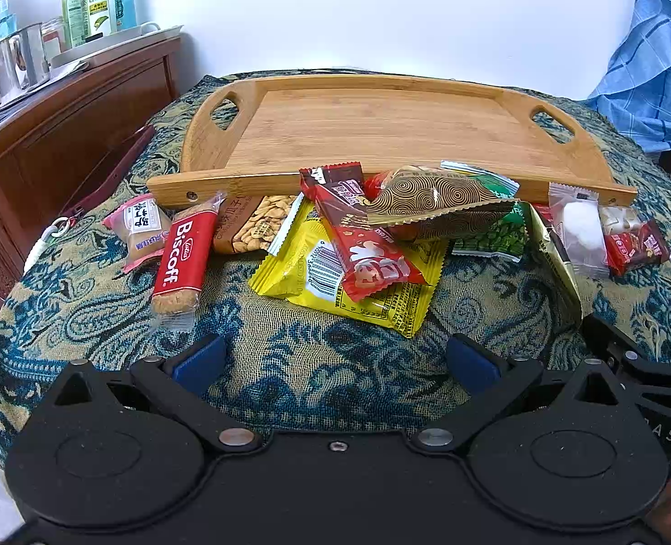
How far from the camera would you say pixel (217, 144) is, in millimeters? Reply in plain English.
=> The estimated depth of pixel (217, 144) from the camera is 256 millimeters.
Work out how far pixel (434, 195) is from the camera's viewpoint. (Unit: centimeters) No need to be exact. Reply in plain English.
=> The distance from the camera to pixel (434, 195) is 12 centimeters.
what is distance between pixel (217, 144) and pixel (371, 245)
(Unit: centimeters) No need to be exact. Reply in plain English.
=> As the crow flies, pixel (217, 144) to pixel (371, 245) is 18 centimeters.
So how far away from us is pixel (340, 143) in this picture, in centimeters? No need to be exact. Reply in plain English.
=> The range from the camera to pixel (340, 143) is 27 centimeters.
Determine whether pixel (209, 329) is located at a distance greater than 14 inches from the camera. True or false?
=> false
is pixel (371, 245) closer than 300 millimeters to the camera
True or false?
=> true
